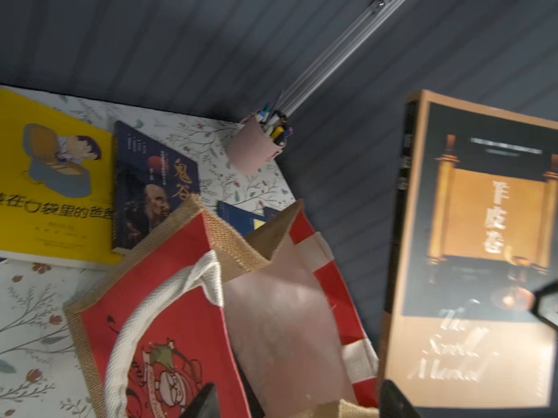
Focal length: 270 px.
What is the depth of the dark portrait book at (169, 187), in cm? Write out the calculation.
Real size: about 14.7 cm
Edges: (115, 187), (199, 188)
Size in pixels = sqrt((199 - 115)^2 + (188 - 187)^2) = 84 px
Distance = focal length * real size / size in pixels = 270 * 14.7 / 84 = 47.2 cm
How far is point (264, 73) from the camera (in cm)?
63.3
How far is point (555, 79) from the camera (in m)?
0.51
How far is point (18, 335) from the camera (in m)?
0.27
